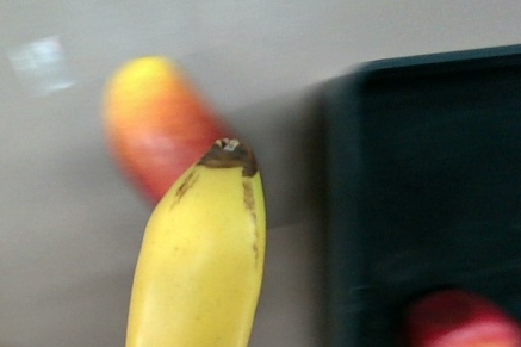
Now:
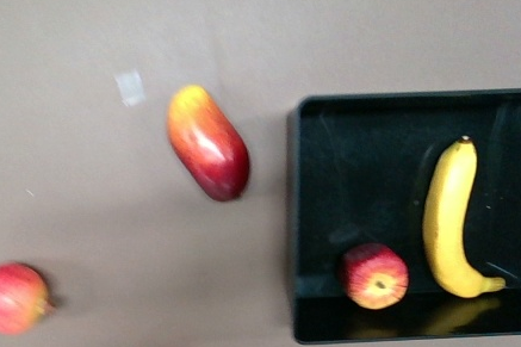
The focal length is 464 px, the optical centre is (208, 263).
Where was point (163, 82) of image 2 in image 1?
[99, 53]
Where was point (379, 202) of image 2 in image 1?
[464, 223]
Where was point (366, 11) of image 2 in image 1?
out of view
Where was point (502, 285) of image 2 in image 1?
out of view
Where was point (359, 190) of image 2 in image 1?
[432, 207]
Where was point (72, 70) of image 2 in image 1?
out of view
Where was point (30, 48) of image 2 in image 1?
out of view
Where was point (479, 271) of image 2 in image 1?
out of view
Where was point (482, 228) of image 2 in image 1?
out of view
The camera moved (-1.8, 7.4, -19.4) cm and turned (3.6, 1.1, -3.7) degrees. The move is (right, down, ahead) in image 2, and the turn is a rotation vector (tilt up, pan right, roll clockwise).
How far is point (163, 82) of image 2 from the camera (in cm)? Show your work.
Same point in image 1: (99, 53)
Lens distortion: small
Without the rotation = (99, 53) rotated by (-3.6, -1.1, 3.7) degrees = (105, 80)
Shift in x = 105 - 163 = -58 px
Pixels from centre = 105 - 208 = -103 px
Depth = (focal length * move right - pixels from centre * move ahead) / shift = (464 * (-1.8) - (-103) * (-19.4)) / (-58) = (-835.2 - 1998.2) / (-58) = -2833.4 / (-58) = 48.9 cm
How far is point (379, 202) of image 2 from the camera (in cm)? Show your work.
Same point in image 1: (464, 223)
Lens distortion: small
Without the rotation = (464, 223) rotated by (-3.6, -1.1, 3.7) degrees = (453, 269)
Shift in x = 453 - 379 = 74 px
Pixels from centre = 453 - 208 = 245 px
Depth = (focal length * move right - pixels from centre * move ahead) / shift = (464 * (-1.8) - 245 * (-19.4)) / 74 = (-835.2 - (-4753)) / 74 = 3917.8 / 74 = 52.9 cm
